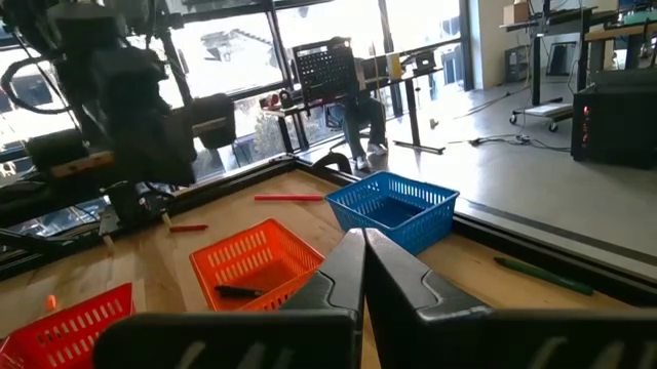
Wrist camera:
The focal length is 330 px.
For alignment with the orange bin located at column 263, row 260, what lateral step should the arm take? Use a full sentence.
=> Compared with the fingertips, the orange bin located at column 263, row 260 sits off to the side by 10.8 centimetres left.
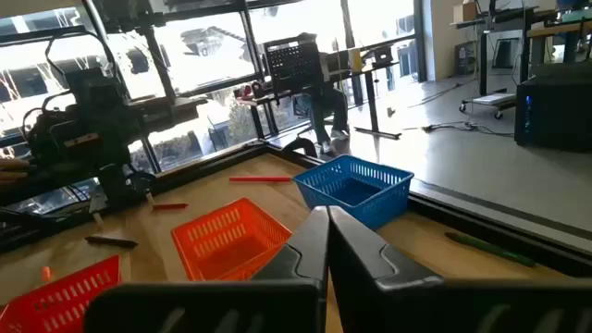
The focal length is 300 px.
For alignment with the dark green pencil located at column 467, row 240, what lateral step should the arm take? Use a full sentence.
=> Compared with the fingertips, the dark green pencil located at column 467, row 240 sits off to the side by 17.7 centimetres right.
